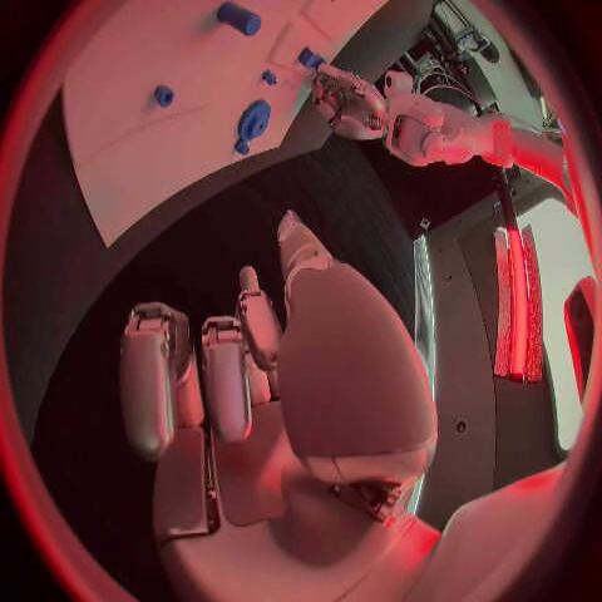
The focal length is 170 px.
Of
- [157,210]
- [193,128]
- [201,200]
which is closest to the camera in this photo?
[193,128]

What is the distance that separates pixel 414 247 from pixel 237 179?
2641mm

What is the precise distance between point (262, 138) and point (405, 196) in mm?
2555

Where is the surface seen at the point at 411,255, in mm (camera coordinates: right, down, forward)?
(1579, -494, 1960)

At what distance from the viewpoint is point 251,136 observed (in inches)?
8.30

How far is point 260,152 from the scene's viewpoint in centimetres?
30.7

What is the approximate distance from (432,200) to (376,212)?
1.13m

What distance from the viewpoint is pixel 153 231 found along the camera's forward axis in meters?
0.20

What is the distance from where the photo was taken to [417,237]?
215.3 cm

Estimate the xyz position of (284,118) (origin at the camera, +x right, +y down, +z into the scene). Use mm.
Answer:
(-24, -289, 261)

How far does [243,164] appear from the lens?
302mm

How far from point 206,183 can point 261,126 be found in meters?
0.12

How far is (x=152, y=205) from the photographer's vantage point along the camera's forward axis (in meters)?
0.16

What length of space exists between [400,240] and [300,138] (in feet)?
6.29

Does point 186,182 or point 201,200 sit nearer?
point 186,182

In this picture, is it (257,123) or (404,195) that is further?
(404,195)

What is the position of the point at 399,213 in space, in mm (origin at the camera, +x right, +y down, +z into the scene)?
(1539, -1035, 2123)

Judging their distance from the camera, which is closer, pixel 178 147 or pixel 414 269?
pixel 178 147

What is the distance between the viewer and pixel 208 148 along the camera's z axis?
181 mm

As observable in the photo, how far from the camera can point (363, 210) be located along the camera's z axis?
1437mm

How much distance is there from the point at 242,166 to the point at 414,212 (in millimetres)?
2639

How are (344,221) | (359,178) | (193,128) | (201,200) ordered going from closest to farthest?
(193,128) → (201,200) → (344,221) → (359,178)

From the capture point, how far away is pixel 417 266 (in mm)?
1877
